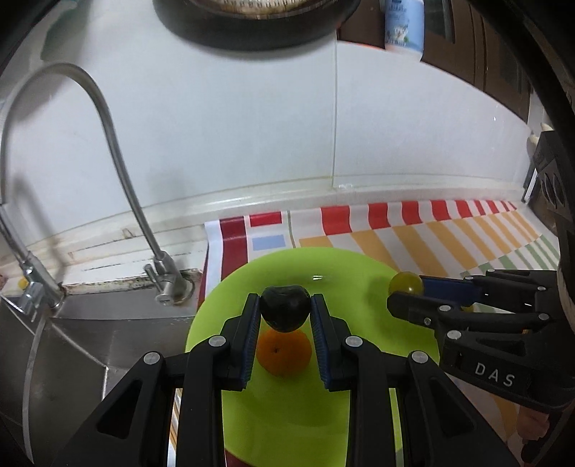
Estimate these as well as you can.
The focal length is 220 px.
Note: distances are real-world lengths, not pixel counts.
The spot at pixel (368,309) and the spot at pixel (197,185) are 25 cm apart.
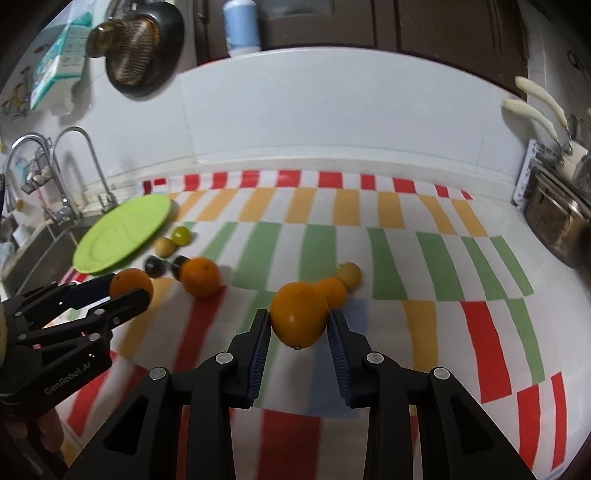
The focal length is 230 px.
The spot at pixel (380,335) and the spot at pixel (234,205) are 29 cm apart.
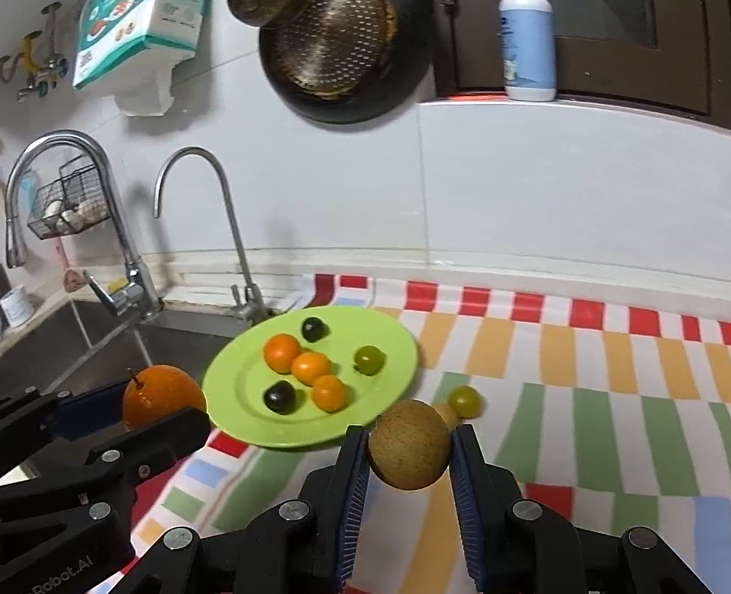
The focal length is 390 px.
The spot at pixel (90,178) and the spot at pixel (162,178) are 55 cm apart.
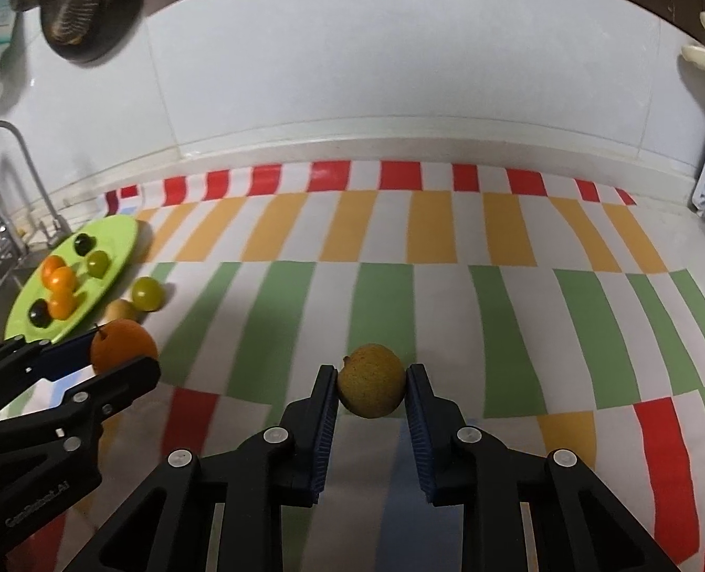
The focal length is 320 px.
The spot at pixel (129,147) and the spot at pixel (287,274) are 35 cm apart.
